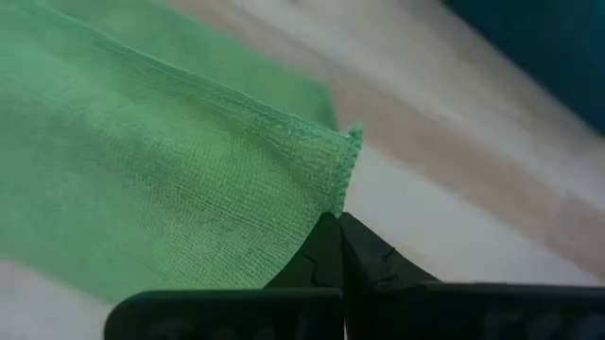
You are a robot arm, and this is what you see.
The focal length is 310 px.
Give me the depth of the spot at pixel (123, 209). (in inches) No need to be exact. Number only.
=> 6
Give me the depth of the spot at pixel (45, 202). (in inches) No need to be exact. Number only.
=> 6
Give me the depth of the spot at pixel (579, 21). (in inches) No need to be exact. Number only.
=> 7
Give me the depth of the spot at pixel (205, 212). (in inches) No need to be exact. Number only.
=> 6
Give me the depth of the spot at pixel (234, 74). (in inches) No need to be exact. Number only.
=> 7
